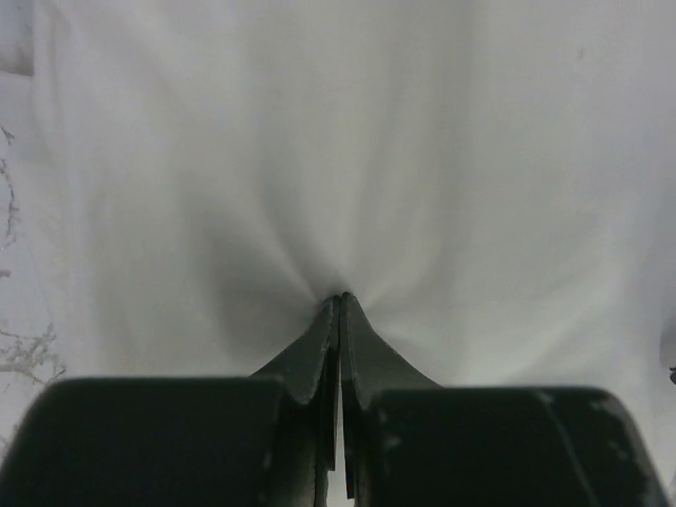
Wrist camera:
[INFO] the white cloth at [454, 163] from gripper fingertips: 64 millimeters
